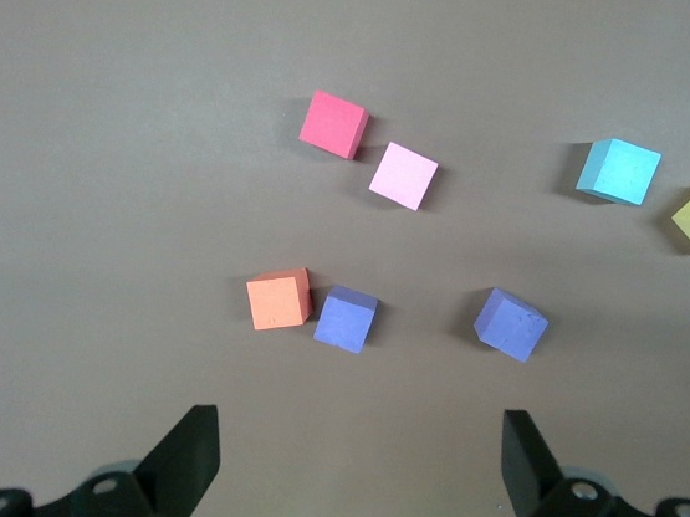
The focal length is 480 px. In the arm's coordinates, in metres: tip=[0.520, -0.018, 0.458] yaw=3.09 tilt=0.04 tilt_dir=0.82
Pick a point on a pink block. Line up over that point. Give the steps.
Pink block: pixel (333, 126)
Going straight down, the gripper lands at: (393, 257)
Gap right in the picture: about -0.062 m
Gap up in the picture: about 0.159 m
Picture right, in the arm's axes = (cos(yaw), sin(yaw)) = (cos(3.09), sin(3.09)) = (-0.999, 0.052)
Picture up, in the arm's axes = (-sin(yaw), cos(yaw)) = (-0.052, -0.999)
Move = gap right * picture right + gap up * picture up = -0.062 * (-0.999, 0.052) + 0.159 * (-0.052, -0.999) = (0.054, -0.162) m
Goal = tip + move = (0.520, -0.018) + (0.054, -0.162) = (0.574, -0.180) m
Distance to move = sqrt(0.054^2 + (-0.162)^2) = 0.171 m
Lined up before the move (within 0.02 m)? 0.171 >= 0.02, so no
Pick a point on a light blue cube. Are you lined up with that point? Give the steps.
Light blue cube: pixel (507, 324)
Going straight down, the gripper lands at: (393, 257)
Gap right in the picture: about 0.136 m
Gap up in the picture: about -0.076 m
Picture right, in the arm's axes = (cos(yaw), sin(yaw)) = (cos(3.09), sin(3.09)) = (-0.999, 0.052)
Picture up, in the arm's axes = (-sin(yaw), cos(yaw)) = (-0.052, -0.999)
Move = gap right * picture right + gap up * picture up = 0.136 * (-0.999, 0.052) + (-0.076) * (-0.052, -0.999) = (-0.132, 0.083) m
Goal = tip + move = (0.520, -0.018) + (-0.132, 0.083) = (0.388, 0.065) m
Distance to move = sqrt((-0.132)^2 + 0.083^2) = 0.156 m
Lined up (within 0.02 m)? 0.156 >= 0.02, so no
